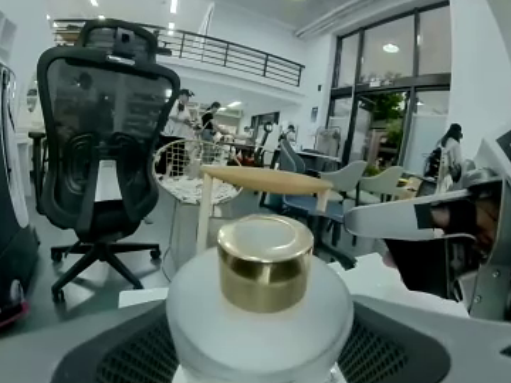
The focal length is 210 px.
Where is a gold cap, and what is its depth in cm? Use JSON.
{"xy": [266, 251], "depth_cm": 5.4}
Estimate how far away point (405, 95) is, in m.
4.228
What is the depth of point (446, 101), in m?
3.363
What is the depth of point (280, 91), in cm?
598.6
